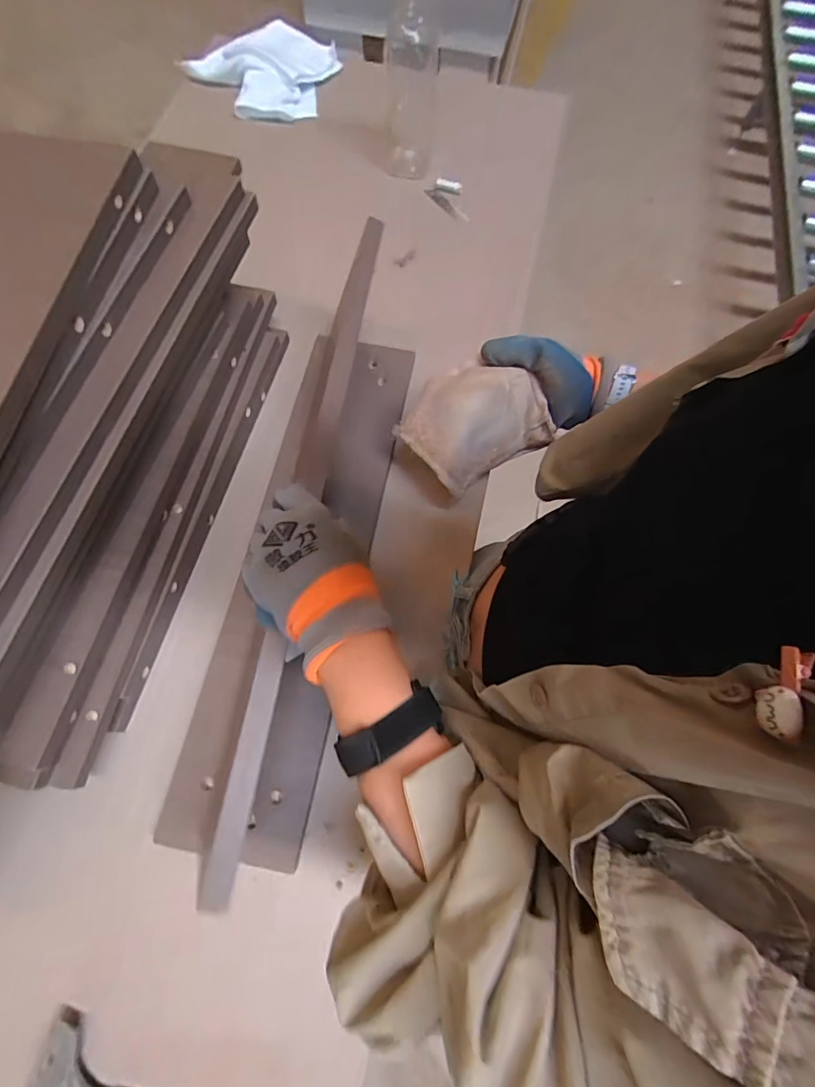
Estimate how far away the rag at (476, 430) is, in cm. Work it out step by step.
Edges: (414, 454), (537, 381)
Actual size ≈ 15.1 cm
Size in the image = √((537 − 414)² + (454 − 381)²) = 143 px
Focal length ≈ 470 px
Depth = focal length × actual size / size in the image = 470 × 15.1 / 143 = 49.6 cm
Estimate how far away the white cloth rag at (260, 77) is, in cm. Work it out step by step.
Edges: (179, 66), (342, 66)
Actual size ≈ 27.8 cm
Size in the image = 342 − 179 = 163 px
Depth = focal length × actual size / size in the image = 470 × 27.8 / 163 = 80.2 cm
